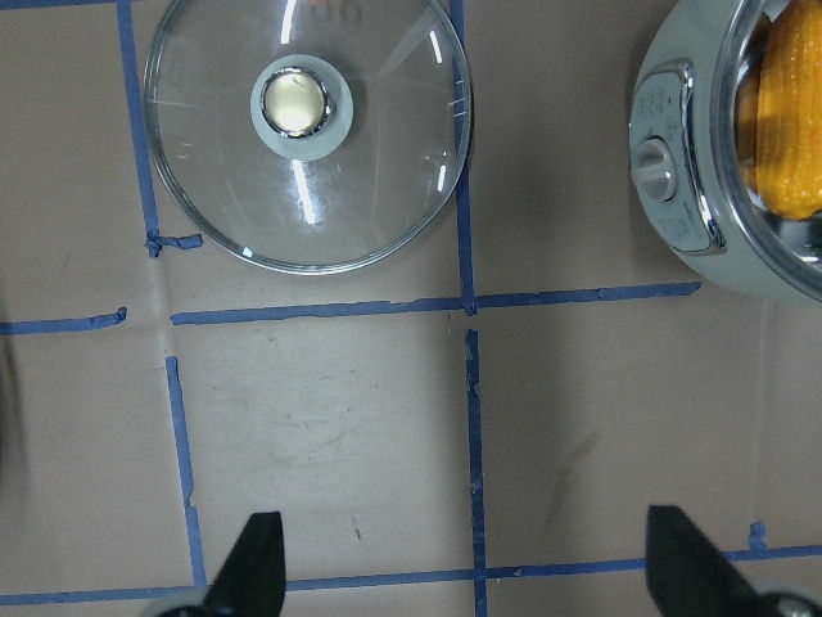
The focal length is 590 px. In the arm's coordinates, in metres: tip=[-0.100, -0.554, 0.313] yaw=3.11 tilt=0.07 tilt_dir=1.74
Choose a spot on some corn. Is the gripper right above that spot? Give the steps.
Corn: at (789, 115)
Where the gripper would land: (424, 315)
Error right in the picture ≈ 0.224 m
Error up in the picture ≈ 0.137 m
Picture right, in the arm's axes = (cos(yaw), sin(yaw)) = (cos(3.11), sin(3.11)) = (-1.000, 0.032)
Picture up, in the arm's axes = (-sin(yaw), cos(yaw)) = (-0.032, -1.000)
Move = error right · picture right + error up · picture up = 0.224 · (-1.000, 0.032) + 0.137 · (-0.032, -1.000) = (-0.228, -0.130) m
Target = tip + move = (-0.100, -0.554) + (-0.228, -0.130) = (-0.328, -0.684) m
Length of the move = √((-0.228)² + (-0.130)²) = 0.262 m
Lined up (within 0.02 m)? 0.262 ≥ 0.02, so no
